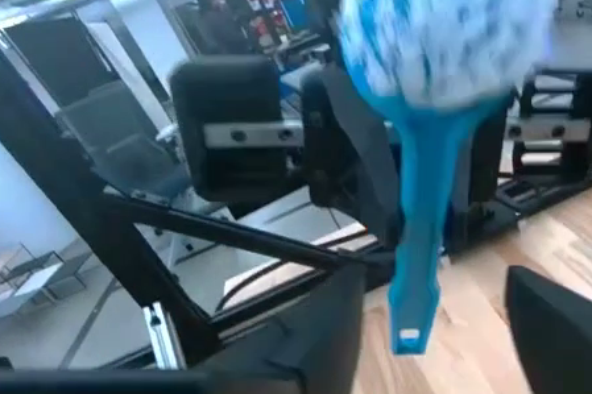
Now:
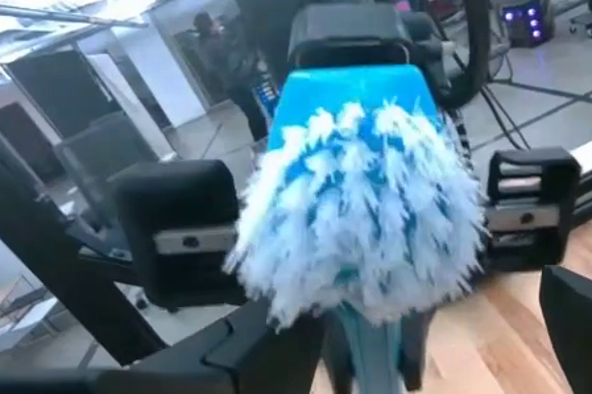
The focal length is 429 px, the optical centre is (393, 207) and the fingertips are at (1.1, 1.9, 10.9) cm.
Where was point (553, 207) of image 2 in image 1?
[584, 122]
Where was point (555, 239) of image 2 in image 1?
[583, 159]
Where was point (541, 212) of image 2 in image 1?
[572, 127]
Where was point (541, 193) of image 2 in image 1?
[572, 109]
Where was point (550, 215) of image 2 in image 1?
[581, 130]
